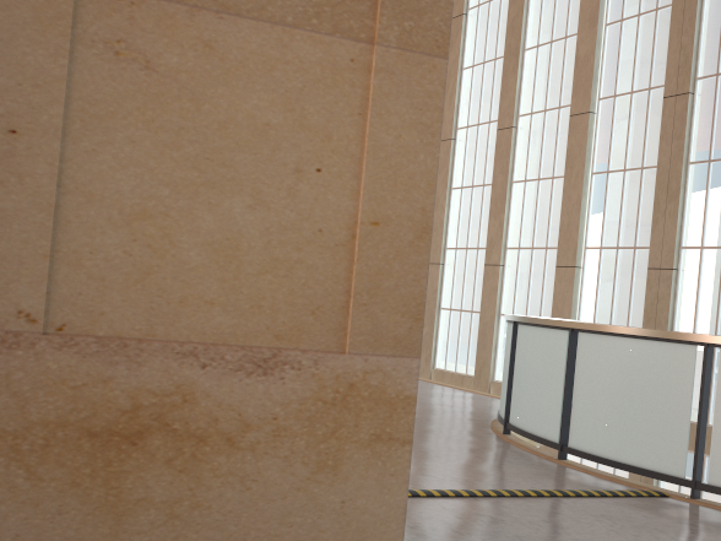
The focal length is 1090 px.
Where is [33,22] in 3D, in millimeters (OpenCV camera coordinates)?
(-1868, -1419, 6417)

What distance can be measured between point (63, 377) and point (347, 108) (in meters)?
2.48

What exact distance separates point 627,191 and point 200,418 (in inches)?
693

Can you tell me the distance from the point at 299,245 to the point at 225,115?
949 millimetres

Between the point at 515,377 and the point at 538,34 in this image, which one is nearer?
the point at 515,377

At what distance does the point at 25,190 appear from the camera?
6.41 metres

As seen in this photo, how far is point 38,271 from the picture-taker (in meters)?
6.45

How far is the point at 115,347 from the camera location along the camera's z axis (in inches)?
261

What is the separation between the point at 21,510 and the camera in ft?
21.1

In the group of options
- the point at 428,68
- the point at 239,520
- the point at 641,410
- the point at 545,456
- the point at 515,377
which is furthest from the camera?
the point at 515,377

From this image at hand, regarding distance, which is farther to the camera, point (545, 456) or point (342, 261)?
point (545, 456)

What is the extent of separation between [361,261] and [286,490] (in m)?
1.57

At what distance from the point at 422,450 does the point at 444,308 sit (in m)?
16.7

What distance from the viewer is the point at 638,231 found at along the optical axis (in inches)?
882

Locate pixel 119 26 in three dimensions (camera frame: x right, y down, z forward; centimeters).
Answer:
(-143, -145, 664)

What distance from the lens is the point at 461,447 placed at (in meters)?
14.1

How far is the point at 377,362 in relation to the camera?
731cm

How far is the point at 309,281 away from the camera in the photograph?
7140mm

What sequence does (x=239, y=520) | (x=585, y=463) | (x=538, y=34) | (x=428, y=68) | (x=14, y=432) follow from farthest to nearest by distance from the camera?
(x=538, y=34), (x=585, y=463), (x=428, y=68), (x=239, y=520), (x=14, y=432)

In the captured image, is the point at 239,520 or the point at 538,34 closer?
the point at 239,520

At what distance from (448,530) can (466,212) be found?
21.0m

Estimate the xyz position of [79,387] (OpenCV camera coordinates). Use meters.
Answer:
(-1.66, 0.69, 6.54)

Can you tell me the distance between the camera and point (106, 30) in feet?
21.7
